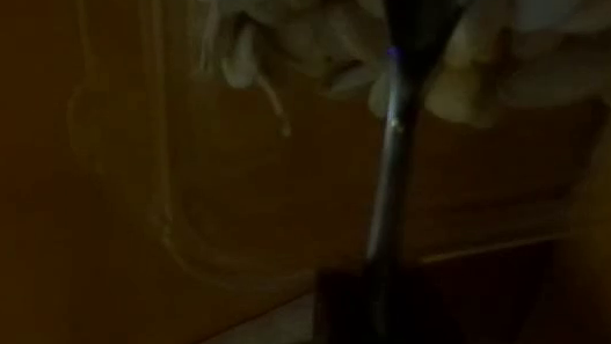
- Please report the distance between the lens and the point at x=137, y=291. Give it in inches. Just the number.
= 10
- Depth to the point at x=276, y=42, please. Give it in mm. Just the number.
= 176
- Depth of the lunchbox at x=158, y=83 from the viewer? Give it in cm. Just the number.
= 21
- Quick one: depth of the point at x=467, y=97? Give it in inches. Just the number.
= 8
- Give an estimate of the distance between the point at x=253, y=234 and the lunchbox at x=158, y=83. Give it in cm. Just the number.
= 7
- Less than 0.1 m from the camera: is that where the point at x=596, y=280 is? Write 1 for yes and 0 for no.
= 0
